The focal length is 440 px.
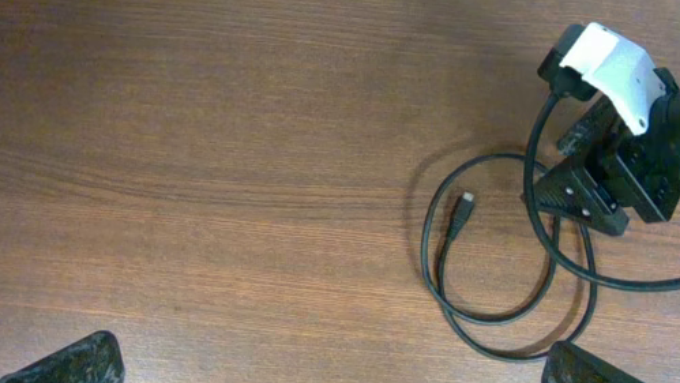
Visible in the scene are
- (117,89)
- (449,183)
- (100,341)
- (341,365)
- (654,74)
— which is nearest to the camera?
(100,341)

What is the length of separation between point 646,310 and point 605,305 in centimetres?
3.6

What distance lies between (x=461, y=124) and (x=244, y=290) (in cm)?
25.3

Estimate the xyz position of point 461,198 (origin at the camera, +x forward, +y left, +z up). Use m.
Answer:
(0.402, -0.110, -0.006)

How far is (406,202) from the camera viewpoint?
0.406 m

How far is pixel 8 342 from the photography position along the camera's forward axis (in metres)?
0.391

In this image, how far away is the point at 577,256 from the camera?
0.391 metres

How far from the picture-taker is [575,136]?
376 millimetres

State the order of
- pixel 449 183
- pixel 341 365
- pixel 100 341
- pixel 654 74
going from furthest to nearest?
pixel 449 183 > pixel 341 365 > pixel 654 74 > pixel 100 341

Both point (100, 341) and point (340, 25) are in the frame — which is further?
point (340, 25)

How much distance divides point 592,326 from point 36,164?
1.753 feet

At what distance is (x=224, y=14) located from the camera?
45.3 cm

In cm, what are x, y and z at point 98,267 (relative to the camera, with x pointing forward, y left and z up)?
(40.2, 22.1, -7.0)

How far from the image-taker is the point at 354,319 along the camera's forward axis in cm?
38.6

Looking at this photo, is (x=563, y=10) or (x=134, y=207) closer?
(x=134, y=207)

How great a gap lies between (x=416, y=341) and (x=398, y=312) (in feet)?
0.094

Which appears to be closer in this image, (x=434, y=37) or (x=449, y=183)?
(x=449, y=183)

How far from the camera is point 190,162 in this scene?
1.380 feet

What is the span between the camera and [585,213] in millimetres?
323

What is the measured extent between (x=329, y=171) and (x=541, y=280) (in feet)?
0.702

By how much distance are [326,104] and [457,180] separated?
14.3 cm

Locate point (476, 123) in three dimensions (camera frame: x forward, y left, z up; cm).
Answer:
(42.0, -12.9, 6.4)

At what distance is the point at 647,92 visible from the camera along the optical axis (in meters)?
0.288
